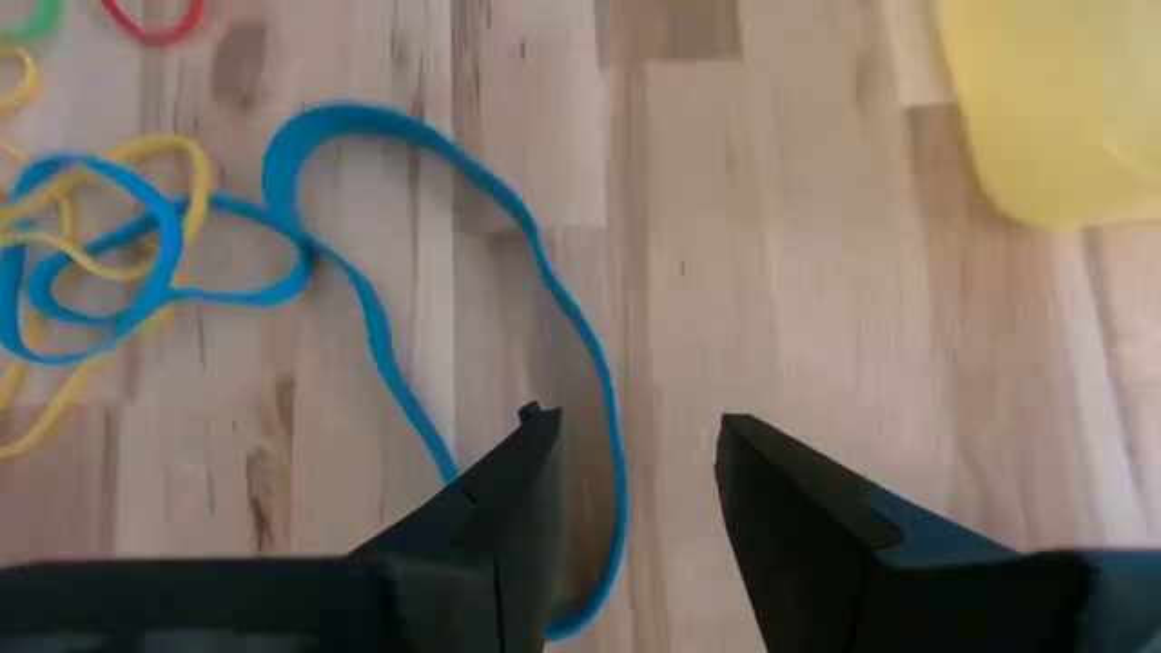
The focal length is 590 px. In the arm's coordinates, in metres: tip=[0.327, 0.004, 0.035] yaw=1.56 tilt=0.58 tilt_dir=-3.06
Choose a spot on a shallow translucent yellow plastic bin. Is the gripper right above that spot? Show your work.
Shallow translucent yellow plastic bin: pixel (1054, 60)
Going straight down, the gripper lands at: (642, 438)
Offset right in the image ≈ 0.090 m
Offset up in the image ≈ 0.081 m
Image right, in the arm's axes = (cos(yaw), sin(yaw)) = (cos(1.56), sin(1.56)) = (0.011, 1.000)
Image up, in the arm's axes = (-sin(yaw), cos(yaw)) = (-1.000, 0.011)
Move = offset right × image right + offset up × image up = 0.090 × (0.011, 1.000) + 0.081 × (-1.000, 0.011) = (-0.080, 0.091) m
New position = tip + move = (0.327, 0.004) + (-0.080, 0.091) = (0.247, 0.095) m
Length of the move = √((-0.080)² + 0.091²) = 0.121 m
Lined up (within 0.02 m)? 0.121 ≥ 0.02, so no
